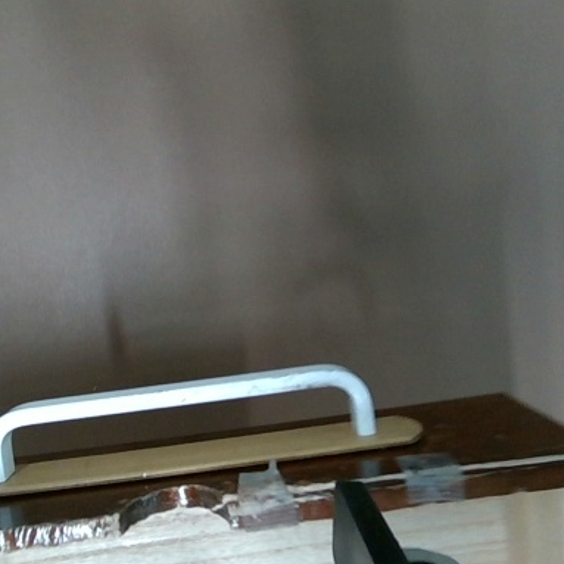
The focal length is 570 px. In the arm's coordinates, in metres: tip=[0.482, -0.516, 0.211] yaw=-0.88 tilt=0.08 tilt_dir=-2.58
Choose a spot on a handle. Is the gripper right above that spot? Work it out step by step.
Handle: at (186, 399)
Where the gripper would land: (181, 392)
Offset right in the picture ≈ 0.002 m
Offset up in the picture ≈ -0.004 m
Picture right, in the arm's axes = (cos(yaw), sin(yaw)) = (cos(-0.88), sin(-0.88)) = (0.637, -0.771)
Picture up, in the arm's axes = (-sin(yaw), cos(yaw)) = (0.771, 0.637)
Move = offset right × picture right + offset up × picture up = 0.002 × (0.637, -0.771) + (-0.004) × (0.771, 0.637) = (-0.002, -0.004) m
New position = tip + move = (0.482, -0.516) + (-0.002, -0.004) = (0.480, -0.520) m
Distance to move = √((-0.002)² + (-0.004)²) = 0.004 m
Lined up (within 0.02 m)? 0.004 < 0.02, so yes
